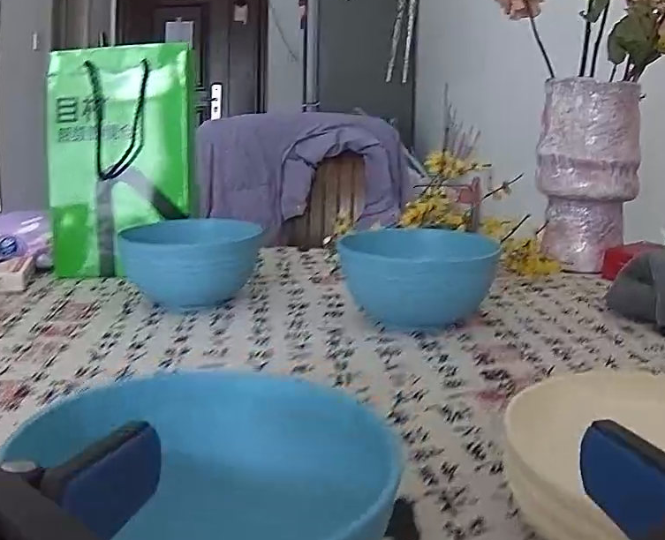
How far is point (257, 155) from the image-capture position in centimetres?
140.3

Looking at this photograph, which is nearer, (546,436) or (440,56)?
(546,436)

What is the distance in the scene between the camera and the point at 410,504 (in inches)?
12.24

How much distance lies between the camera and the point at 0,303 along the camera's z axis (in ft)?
2.083

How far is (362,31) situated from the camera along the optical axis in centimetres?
317.4

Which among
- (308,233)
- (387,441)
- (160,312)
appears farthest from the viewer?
(308,233)

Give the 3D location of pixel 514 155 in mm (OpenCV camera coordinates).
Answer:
(564, -357, 1982)

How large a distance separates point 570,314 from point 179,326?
1.201ft

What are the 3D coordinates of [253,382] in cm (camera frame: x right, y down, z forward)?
(-3.5, 5.0, 28.8)

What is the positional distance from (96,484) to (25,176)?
3.399 m

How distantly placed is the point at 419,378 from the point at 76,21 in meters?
4.252

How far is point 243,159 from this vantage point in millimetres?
1396

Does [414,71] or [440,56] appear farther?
[414,71]

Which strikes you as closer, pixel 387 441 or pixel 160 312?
pixel 387 441

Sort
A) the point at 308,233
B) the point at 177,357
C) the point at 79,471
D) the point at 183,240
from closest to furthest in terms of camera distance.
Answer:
the point at 79,471
the point at 177,357
the point at 183,240
the point at 308,233

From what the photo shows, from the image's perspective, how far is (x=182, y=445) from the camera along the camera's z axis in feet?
0.952

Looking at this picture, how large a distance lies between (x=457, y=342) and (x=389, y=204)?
33.33 inches

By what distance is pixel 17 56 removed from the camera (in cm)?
285.0

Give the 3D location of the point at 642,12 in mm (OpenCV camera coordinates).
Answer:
(364, -306, 678)

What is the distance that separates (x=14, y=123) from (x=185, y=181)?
2641 millimetres

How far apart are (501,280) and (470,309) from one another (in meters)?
0.197

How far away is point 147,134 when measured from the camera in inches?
28.34

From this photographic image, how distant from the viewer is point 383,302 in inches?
21.58
